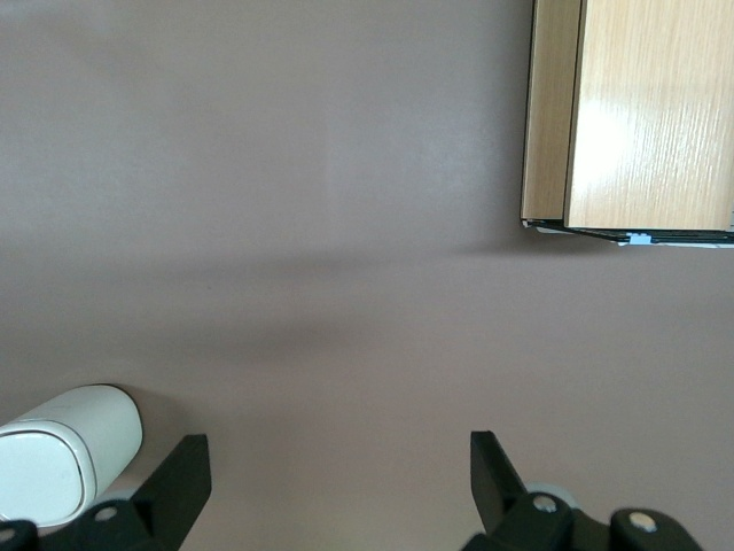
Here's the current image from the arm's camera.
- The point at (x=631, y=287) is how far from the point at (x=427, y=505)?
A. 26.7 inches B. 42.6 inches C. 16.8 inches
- C.
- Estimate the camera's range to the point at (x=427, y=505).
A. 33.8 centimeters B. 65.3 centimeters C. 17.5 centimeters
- B.
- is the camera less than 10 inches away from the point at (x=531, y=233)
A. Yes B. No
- B.
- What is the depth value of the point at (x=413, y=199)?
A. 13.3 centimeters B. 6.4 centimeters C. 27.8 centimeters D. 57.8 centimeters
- D.
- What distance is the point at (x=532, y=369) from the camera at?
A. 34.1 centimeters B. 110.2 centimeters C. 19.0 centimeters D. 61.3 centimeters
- D.
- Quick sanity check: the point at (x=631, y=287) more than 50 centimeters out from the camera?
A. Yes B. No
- A.
